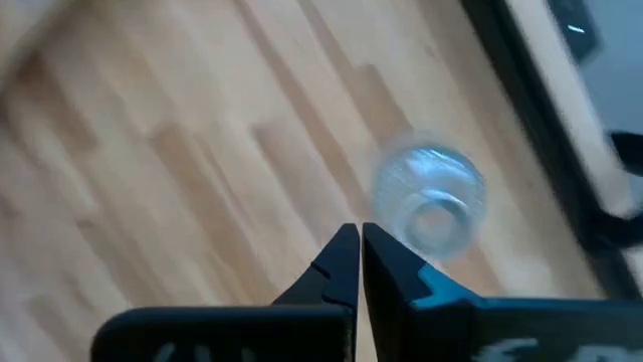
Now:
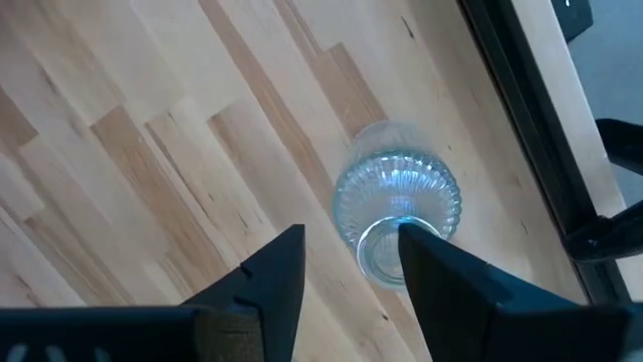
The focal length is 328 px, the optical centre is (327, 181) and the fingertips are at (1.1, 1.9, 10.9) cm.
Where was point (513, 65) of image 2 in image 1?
[523, 79]
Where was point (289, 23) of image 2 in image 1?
[324, 44]
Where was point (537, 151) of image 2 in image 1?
[549, 154]
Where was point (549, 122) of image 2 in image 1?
[557, 129]
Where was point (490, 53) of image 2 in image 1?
[502, 69]
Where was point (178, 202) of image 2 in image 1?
[219, 205]
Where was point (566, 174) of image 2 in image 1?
[575, 175]
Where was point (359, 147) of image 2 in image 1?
[386, 152]
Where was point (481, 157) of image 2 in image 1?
[498, 161]
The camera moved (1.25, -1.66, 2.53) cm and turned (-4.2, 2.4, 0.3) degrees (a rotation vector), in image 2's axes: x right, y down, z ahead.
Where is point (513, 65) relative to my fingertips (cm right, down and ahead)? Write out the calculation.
Same point in image 1: (523, 79)
Lens distortion: small, but the shift is too small to rely on once the turn is undone
Depth by eye: about 18.6 cm
Right of the camera: about 10.7 cm
Down from the camera: about -6.6 cm
From the fingertips = (right, down, depth) - fingertips = (10.7, -6.6, 18.6) - (1.1, 1.9, 10.9) = (9.6, -8.5, 7.7) cm
Between the fingers? no
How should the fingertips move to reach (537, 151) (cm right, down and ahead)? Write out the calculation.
Same point in image 1: (549, 154)
Lens distortion: small
Corrected for the turn = (549, 154) rotated by (4.2, -2.4, -0.3) degrees = (531, 130)
Parallax in y = 130 - 151 = -21 px
Pixels from centre = 130 - 181 = -51 px
Depth = (focal length * move down - pixels from centre * move ahead) / parallax = (328 * (-1.66) - (-51) * 2.53) / (-21) = (-544.48 - (-129.03)) / (-21) = -415.45 / (-21) = 19.8 cm
Right of the camera = (x - centre x) * depth / focal length = (537 - 327) * 19.8 / 328 = 12.7 cm
Down from the camera = (y - centre y) * depth / focal length = (151 - 181) * 19.8 / 328 = -1.8 cm
From the fingertips = (right, down, depth) - fingertips = (12.7, -1.8, 19.8) - (1.1, 1.9, 10.9) = (11.6, -3.7, 8.9) cm
Between the fingers? no
